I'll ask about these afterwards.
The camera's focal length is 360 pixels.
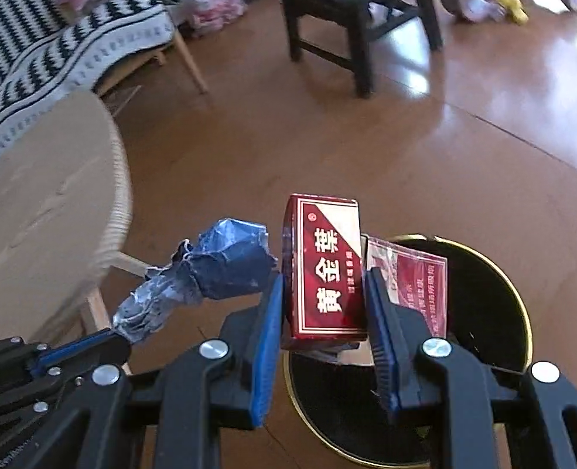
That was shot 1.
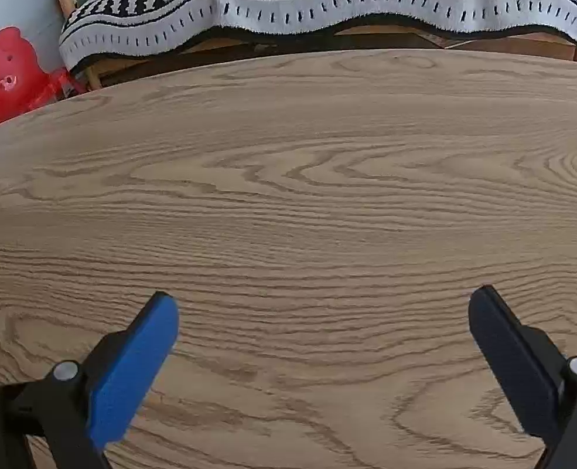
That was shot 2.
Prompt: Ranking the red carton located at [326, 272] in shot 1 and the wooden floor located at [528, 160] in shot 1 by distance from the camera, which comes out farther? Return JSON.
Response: {"estimate": "wooden floor"}

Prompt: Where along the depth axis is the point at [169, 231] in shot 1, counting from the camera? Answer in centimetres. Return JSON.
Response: {"estimate_cm": 89.3}

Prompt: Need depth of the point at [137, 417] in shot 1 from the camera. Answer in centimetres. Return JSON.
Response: {"estimate_cm": 6.9}

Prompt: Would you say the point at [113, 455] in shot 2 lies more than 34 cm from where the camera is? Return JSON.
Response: {"estimate": false}

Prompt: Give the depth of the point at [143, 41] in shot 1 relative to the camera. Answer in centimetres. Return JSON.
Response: {"estimate_cm": 94.9}

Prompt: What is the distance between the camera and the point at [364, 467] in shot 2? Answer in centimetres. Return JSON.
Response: {"estimate_cm": 15.2}

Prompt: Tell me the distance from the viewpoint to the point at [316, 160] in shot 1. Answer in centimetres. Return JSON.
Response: {"estimate_cm": 85.4}

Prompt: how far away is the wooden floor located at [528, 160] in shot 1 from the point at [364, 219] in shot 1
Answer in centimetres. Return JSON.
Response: {"estimate_cm": 39.3}

